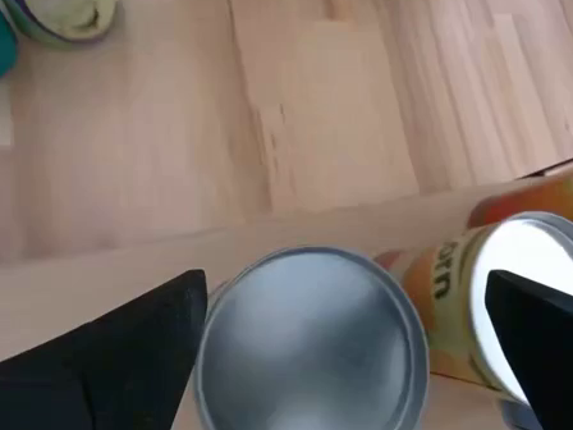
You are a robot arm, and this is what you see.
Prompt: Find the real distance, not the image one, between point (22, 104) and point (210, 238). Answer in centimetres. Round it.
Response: 14 centimetres

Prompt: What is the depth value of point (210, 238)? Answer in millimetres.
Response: 211 millimetres

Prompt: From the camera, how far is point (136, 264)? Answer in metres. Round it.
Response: 0.20 metres

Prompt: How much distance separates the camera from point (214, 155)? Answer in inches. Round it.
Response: 11 inches

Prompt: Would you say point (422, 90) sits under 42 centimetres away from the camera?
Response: yes

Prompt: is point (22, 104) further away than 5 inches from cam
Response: yes

